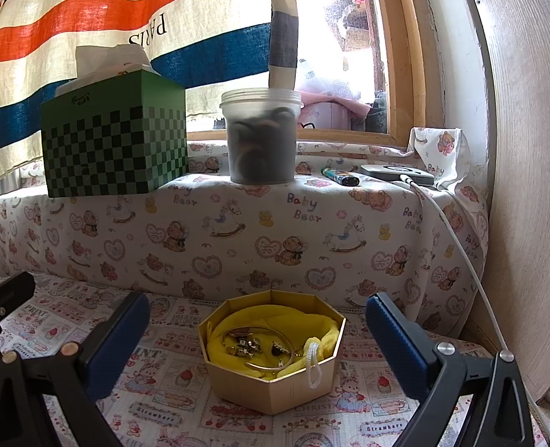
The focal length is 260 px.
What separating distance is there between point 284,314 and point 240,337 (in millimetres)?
50

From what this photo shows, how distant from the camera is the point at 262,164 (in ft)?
0.883

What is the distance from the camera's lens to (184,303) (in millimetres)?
287

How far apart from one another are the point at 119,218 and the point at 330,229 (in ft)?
0.814

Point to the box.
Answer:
(272, 380)

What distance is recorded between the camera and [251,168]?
0.887ft

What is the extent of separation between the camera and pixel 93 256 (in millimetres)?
289

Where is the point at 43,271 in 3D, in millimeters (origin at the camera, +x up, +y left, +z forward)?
(-88, 406, 306)

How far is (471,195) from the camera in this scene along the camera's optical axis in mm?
248

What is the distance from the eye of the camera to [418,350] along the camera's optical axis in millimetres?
64

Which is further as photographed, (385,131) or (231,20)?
(385,131)

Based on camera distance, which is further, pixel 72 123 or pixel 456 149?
pixel 456 149

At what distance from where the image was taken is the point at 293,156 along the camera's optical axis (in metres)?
0.283

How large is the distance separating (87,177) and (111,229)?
7.6cm

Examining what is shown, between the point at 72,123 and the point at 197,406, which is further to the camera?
the point at 72,123

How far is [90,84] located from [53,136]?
0.086m

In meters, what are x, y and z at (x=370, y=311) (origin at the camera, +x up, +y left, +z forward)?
(-0.038, -0.042, 0.102)

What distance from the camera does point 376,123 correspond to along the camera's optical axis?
0.420 meters
